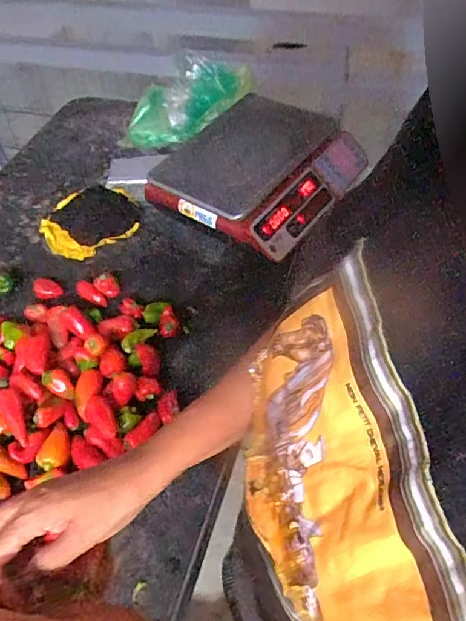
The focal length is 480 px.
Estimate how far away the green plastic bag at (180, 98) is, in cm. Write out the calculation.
Opposite edges: (126, 146), (229, 64)
Real span ≈ 31.7 cm
Apparent span = √((229 − 126)² + (146 − 64)²) = 132 px
Depth = focal length × real span ÷ apparent span = 480 × 31.7 ÷ 132 = 115.3 cm
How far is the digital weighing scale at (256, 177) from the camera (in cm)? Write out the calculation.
Opposite edges: (145, 197), (367, 159)
Real span ≈ 46.5 cm
Apparent span = √((367 − 145)² + (197 − 159)²) = 225 px
Depth = focal length × real span ÷ apparent span = 480 × 46.5 ÷ 225 = 99.2 cm
